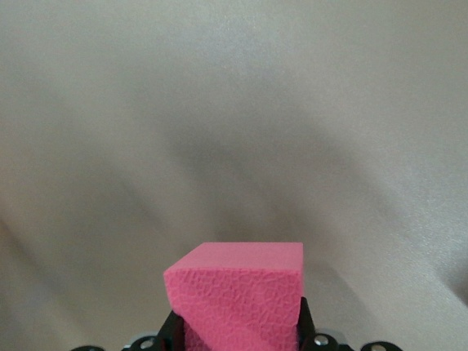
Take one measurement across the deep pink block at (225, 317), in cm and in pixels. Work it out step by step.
Real size ≈ 4.9 cm
Endpoints: (183, 317), (297, 317)
Size in pixels = 297 − 183 = 114 px
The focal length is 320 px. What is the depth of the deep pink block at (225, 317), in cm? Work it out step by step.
Distance = focal length × real size ÷ size in pixels = 320 × 4.9 ÷ 114 = 13.8 cm
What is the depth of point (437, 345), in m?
0.201
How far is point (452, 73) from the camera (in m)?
0.193
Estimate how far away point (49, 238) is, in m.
0.278
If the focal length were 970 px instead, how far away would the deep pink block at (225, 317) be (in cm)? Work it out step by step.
Distance = focal length × real size ÷ size in pixels = 970 × 4.9 ÷ 114 = 41.7 cm
